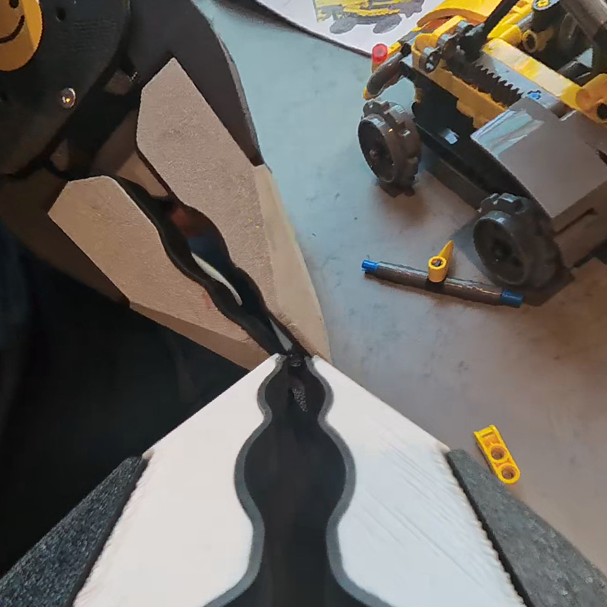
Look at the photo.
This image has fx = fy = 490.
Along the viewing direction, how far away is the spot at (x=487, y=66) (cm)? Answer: 21cm.
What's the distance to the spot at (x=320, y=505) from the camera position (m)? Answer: 0.18m.
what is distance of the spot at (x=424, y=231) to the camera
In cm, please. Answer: 25cm.
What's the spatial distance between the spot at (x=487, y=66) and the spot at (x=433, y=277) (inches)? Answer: 3in.
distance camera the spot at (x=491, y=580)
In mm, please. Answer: 64mm.
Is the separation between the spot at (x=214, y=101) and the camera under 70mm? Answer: No.
